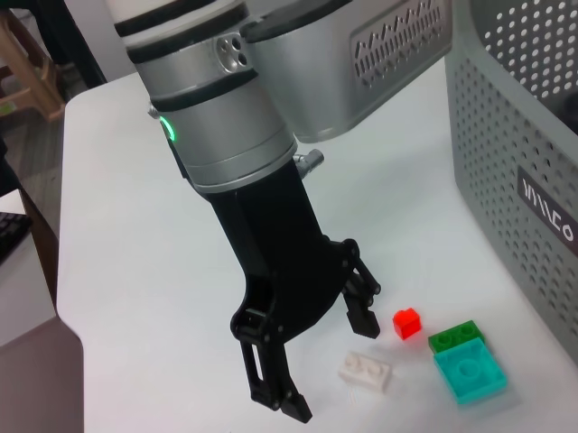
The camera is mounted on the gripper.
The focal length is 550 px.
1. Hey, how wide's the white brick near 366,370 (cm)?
1.9 cm
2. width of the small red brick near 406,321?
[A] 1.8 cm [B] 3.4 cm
A
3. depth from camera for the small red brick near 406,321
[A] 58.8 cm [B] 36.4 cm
B
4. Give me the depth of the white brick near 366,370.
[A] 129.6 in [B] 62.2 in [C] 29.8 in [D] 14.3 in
D
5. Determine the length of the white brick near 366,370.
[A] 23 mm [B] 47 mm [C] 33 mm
C
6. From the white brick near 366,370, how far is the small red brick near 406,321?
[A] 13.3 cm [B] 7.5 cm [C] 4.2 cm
C
